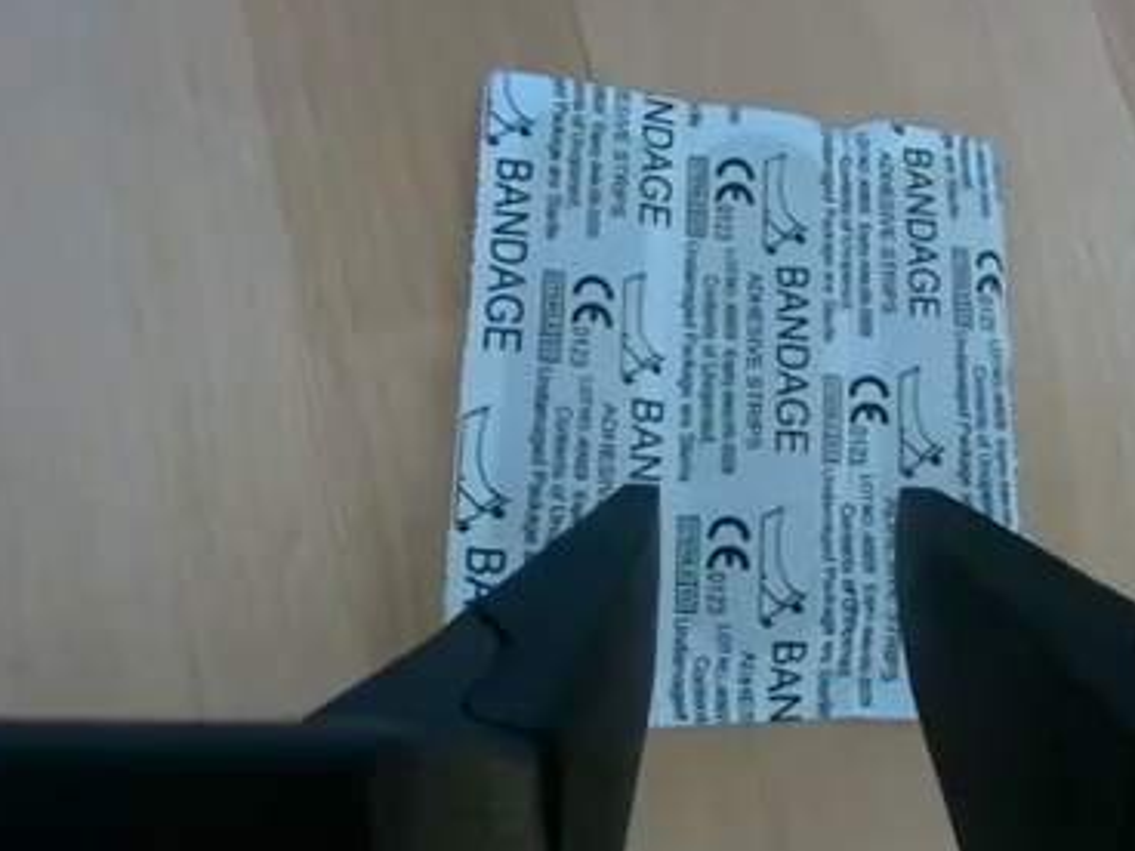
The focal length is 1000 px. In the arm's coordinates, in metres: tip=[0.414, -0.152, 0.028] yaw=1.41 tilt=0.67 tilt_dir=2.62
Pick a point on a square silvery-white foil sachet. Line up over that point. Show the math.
Square silvery-white foil sachet: at (735, 393)
Where the gripper would land: (696, 551)
Gap right in the picture ≈ 0.006 m
Gap up in the picture ≈ 0.022 m
Picture right, in the arm's axes = (cos(yaw), sin(yaw)) = (cos(1.41), sin(1.41)) = (0.160, 0.987)
Picture up, in the arm's axes = (-sin(yaw), cos(yaw)) = (-0.987, 0.160)
Move = gap right * picture right + gap up * picture up = 0.006 * (0.160, 0.987) + 0.022 * (-0.987, 0.160) = (-0.021, 0.009) m
Target = tip + move = (0.414, -0.152) + (-0.021, 0.009) = (0.393, -0.143) m
Distance to move = sqrt((-0.021)^2 + 0.009^2) = 0.023 m
Lined up already (within 0.02 m)? 0.023 >= 0.02, so no
